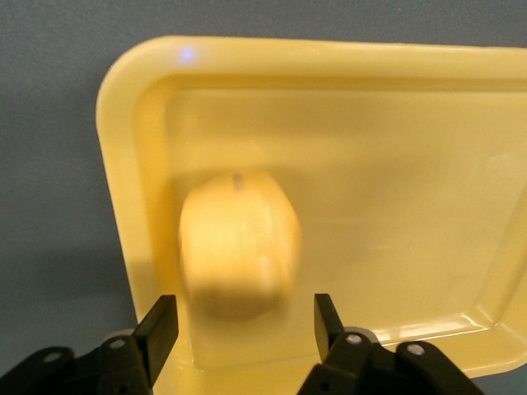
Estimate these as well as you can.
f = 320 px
forward gap from fingertips along the gripper's pointing direction to the tray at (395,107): 2.6 centimeters
the matte potato height off gripper centerline, wrist view: 4.3 centimeters up
offset from gripper axis to the tray: 8.4 centimeters to the right and 11.4 centimeters up
